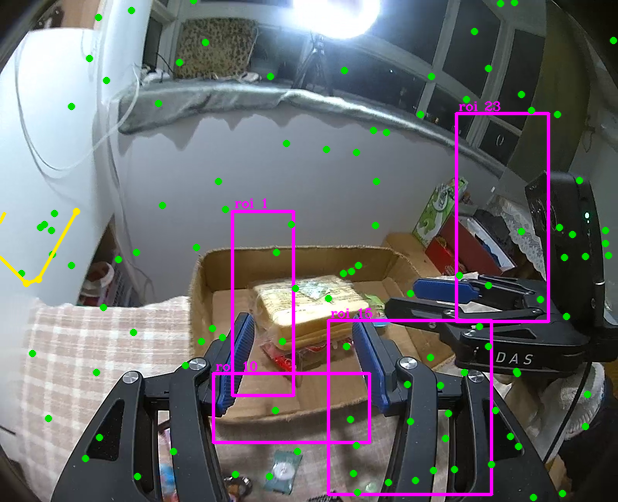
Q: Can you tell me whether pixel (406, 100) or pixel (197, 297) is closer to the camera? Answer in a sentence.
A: The closer one is pixel (197, 297).
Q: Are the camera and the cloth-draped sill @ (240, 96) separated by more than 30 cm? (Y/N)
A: Y
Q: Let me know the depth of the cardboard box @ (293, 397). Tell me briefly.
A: About 20 cm from the camera.
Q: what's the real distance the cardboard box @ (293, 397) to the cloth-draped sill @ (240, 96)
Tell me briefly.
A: approx 56 cm
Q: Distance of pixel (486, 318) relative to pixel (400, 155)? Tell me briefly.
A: Around 69 cm.
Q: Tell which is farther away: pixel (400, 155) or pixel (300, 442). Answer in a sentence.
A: The more distant is pixel (400, 155).
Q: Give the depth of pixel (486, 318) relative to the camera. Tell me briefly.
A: Somewhere near 10 cm.
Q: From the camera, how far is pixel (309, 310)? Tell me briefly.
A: Looks like 21 cm.
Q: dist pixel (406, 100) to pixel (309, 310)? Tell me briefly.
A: approx 161 cm
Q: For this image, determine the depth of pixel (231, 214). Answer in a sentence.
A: That's 65 cm.
